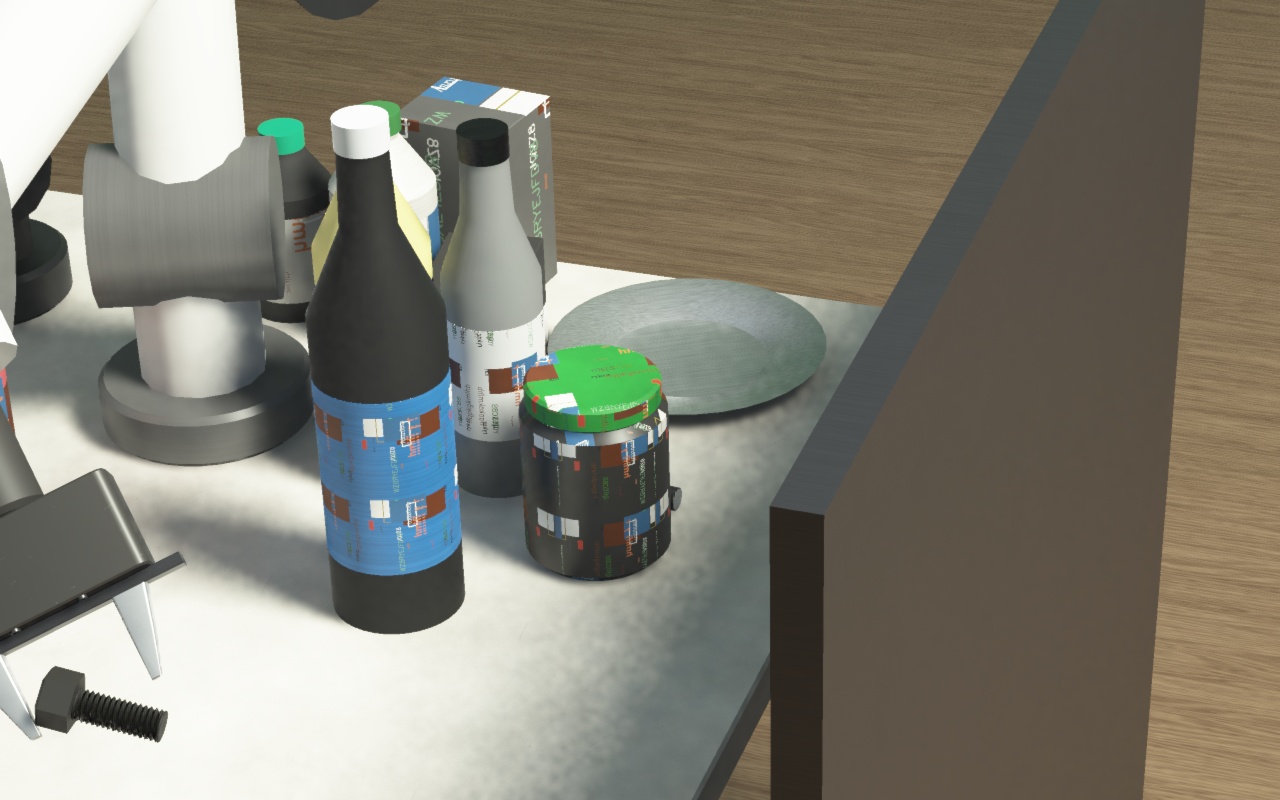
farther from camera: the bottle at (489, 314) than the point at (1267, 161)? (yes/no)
No

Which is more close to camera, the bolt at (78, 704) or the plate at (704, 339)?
I'd say the bolt.

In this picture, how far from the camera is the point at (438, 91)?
1.92 meters.

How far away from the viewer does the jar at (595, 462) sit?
It's about 1.60 meters away.

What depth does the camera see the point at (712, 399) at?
Maybe 1.80 meters.

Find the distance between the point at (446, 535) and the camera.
About 1.59 meters from the camera.

